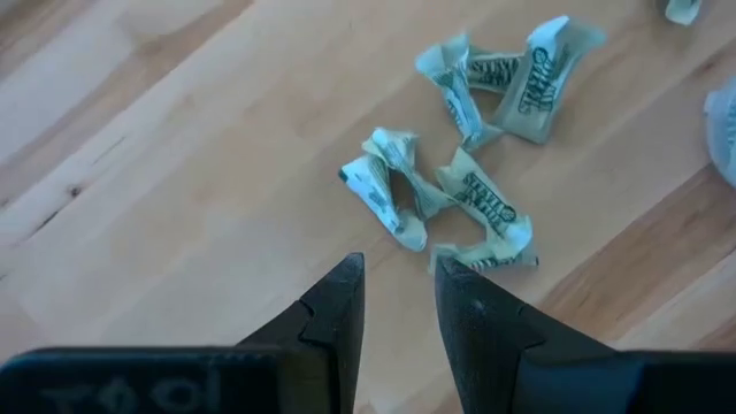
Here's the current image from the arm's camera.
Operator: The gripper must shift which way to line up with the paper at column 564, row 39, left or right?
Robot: Right.
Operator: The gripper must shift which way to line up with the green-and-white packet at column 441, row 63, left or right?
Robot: Right.
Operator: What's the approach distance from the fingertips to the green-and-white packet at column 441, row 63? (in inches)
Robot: 3.9in.
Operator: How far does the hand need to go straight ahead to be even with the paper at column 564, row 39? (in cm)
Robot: 8.9cm.
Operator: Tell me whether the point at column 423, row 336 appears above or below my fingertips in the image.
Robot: Below.
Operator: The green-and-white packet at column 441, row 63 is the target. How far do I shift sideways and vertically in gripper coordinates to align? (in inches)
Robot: 0.9in to the right / 2.4in up.
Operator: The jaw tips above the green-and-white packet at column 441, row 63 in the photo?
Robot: No.
